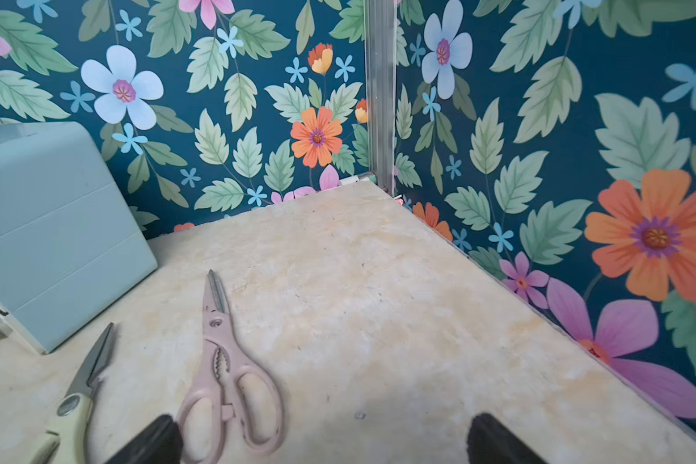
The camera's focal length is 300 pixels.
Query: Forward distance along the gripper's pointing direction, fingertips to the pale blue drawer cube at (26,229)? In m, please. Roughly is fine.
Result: 0.18 m more.
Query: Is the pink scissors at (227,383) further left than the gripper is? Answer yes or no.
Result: yes
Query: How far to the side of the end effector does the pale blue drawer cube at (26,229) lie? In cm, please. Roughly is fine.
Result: About 25 cm to the left, I think.
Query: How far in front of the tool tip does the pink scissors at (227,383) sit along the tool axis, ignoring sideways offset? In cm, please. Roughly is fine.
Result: 11 cm from the fingertips.
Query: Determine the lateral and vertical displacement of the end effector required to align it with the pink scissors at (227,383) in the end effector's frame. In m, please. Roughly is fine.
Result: Move 0.07 m to the left and 0.10 m down.
